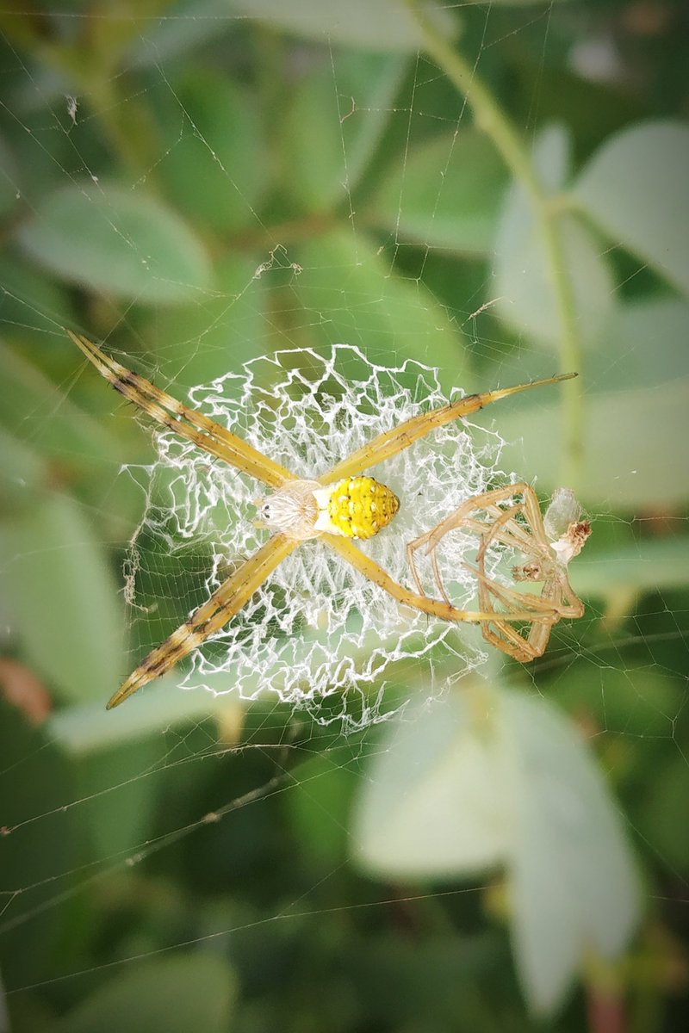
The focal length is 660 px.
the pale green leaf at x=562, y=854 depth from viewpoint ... 0.04 meters
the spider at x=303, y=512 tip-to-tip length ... 0.03 meters
